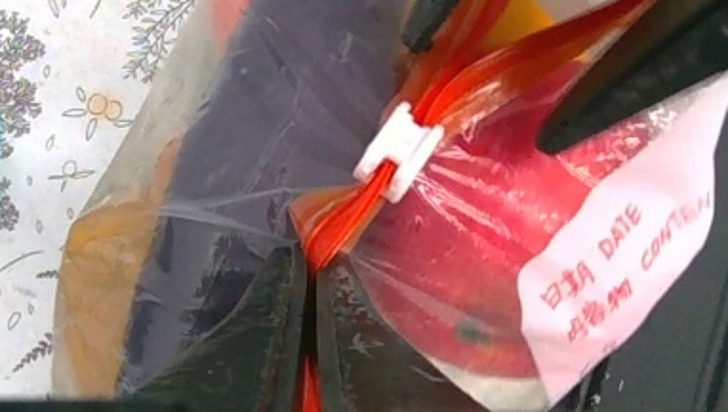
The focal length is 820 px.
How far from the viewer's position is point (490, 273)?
162mm

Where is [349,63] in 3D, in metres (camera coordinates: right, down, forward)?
(-0.003, -0.028, 0.159)

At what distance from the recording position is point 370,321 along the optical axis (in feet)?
0.351

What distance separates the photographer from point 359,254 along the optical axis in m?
0.152

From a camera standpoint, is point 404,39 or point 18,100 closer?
point 404,39

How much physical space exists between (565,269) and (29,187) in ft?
0.912

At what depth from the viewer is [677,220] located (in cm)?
17.1

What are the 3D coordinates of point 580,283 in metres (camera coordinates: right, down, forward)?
(0.043, 0.015, 0.167)

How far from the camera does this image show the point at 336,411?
0.078m

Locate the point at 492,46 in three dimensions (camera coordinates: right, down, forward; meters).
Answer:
(0.024, -0.030, 0.153)

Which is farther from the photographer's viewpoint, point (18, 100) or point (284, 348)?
point (18, 100)

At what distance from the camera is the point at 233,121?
0.161m

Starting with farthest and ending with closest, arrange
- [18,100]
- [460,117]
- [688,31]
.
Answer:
1. [18,100]
2. [460,117]
3. [688,31]

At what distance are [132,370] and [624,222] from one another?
4.04 inches

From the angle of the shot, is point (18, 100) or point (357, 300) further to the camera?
point (18, 100)

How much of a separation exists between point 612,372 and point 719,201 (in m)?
0.088

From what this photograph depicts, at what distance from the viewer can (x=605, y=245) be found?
0.167 metres

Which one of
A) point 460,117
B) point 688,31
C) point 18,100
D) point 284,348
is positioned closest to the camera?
point 284,348

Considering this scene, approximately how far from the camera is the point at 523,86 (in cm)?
15.2

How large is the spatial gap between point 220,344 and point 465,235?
0.073 meters

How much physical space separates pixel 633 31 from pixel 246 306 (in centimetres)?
8.1

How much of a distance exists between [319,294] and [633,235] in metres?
0.078

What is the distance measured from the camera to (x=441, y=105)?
143mm
